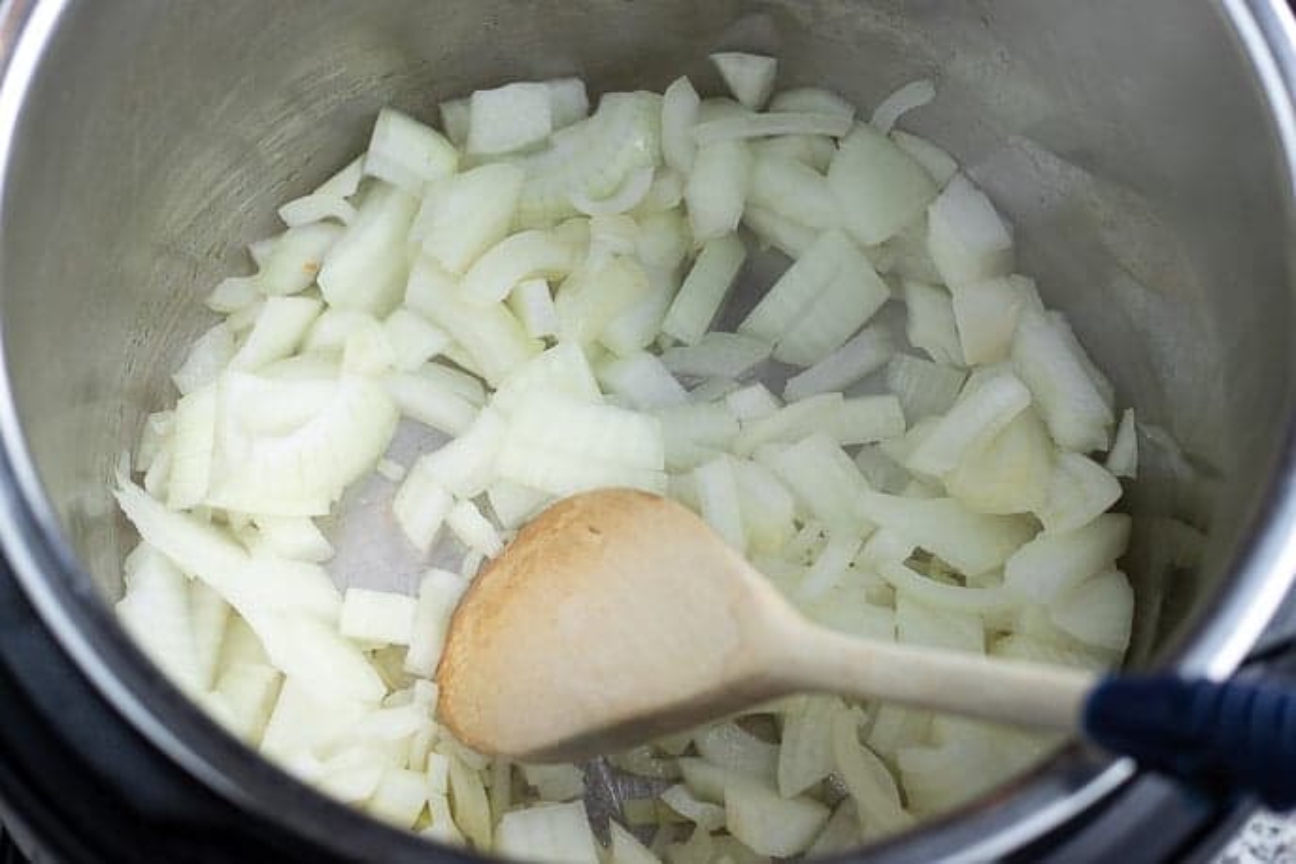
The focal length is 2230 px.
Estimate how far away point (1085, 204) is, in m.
0.47
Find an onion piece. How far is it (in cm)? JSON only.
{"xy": [949, 529], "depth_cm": 45.9}
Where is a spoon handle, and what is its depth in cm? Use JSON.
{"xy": [936, 680], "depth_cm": 35.7}
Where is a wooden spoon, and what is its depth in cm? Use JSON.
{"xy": [676, 642], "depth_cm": 40.1}
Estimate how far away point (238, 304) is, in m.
0.48
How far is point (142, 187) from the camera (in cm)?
44.6
